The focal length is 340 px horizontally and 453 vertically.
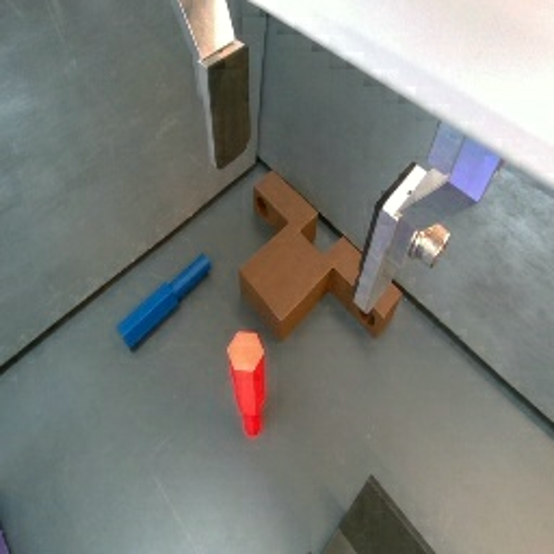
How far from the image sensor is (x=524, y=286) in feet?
0.966

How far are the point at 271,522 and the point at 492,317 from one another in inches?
9.35

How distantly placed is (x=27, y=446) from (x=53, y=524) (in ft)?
0.189

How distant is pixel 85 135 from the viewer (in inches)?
13.02

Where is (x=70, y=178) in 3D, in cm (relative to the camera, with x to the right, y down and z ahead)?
(-19.4, -7.3, 32.6)

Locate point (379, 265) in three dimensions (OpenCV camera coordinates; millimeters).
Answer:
(39, -4, 121)

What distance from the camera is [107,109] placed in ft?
1.116

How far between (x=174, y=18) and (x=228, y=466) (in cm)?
35.1

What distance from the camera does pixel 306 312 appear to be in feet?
1.101

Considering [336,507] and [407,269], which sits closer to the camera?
[336,507]

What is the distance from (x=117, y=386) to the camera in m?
0.304

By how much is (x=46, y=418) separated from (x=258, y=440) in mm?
184

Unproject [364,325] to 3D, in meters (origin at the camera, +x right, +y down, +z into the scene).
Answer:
(0.092, 0.034, 0.332)

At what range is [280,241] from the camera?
346 millimetres

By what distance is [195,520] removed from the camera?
10.05 inches

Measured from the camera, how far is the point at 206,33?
0.146 m

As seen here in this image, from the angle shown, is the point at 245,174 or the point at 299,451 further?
the point at 245,174

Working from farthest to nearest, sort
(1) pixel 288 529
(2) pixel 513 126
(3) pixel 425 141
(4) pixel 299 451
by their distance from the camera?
(3) pixel 425 141
(4) pixel 299 451
(1) pixel 288 529
(2) pixel 513 126

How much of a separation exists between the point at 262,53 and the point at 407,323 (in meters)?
0.307

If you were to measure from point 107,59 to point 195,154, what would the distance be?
0.365 feet

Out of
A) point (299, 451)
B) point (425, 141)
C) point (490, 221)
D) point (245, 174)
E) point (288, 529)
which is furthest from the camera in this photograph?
point (245, 174)

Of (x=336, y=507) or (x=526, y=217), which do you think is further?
(x=526, y=217)

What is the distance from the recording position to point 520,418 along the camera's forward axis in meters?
0.294
